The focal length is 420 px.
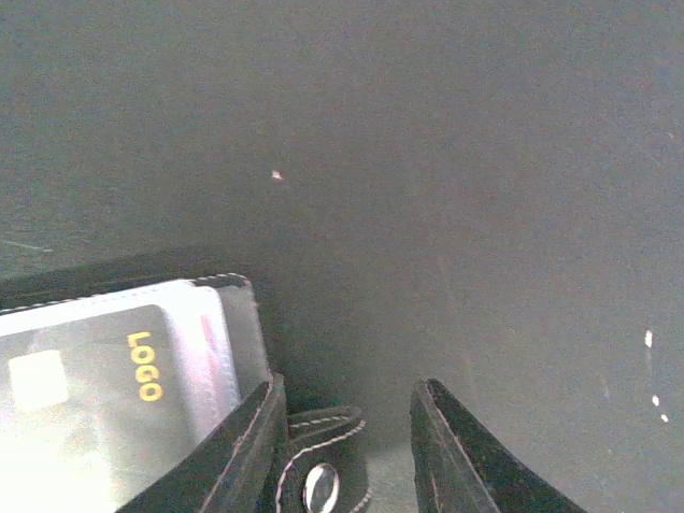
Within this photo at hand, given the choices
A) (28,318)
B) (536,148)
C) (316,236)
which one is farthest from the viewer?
(536,148)

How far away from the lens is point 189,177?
11.0cm

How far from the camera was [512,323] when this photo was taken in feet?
0.430

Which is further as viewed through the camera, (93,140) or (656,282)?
(656,282)

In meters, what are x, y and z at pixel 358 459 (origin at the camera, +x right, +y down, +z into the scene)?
(0.004, 0.054, 0.112)

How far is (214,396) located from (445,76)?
4.55 inches

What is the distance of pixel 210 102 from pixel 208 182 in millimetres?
22

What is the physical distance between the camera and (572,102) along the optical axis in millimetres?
145

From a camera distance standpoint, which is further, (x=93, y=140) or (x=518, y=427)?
(x=518, y=427)

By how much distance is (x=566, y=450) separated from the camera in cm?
13.2

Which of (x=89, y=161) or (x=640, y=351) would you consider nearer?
(x=89, y=161)

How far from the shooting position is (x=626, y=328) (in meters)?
0.143

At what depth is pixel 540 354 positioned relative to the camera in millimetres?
133

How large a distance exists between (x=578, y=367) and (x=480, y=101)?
0.092 meters

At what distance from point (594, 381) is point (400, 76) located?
0.116 m

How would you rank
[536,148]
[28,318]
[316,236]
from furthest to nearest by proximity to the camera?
[536,148] → [316,236] → [28,318]

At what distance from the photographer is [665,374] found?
145 mm

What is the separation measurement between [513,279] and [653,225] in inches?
2.45

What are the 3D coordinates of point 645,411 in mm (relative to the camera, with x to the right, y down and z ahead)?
(103, 52, 142)

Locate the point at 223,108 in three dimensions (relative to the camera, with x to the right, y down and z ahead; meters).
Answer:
(-0.032, -0.040, 0.113)

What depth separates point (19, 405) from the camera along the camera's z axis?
9.1cm

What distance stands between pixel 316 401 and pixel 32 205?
0.086 metres

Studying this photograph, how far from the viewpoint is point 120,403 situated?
97mm
